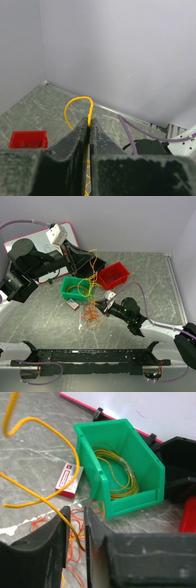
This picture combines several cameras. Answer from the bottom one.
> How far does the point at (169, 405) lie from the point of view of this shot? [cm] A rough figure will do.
43
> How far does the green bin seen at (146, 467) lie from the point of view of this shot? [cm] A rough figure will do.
34
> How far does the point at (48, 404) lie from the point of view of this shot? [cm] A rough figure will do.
49
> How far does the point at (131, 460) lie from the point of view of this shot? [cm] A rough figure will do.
38
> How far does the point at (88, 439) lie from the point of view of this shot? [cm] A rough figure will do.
37
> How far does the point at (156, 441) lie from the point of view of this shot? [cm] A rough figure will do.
43
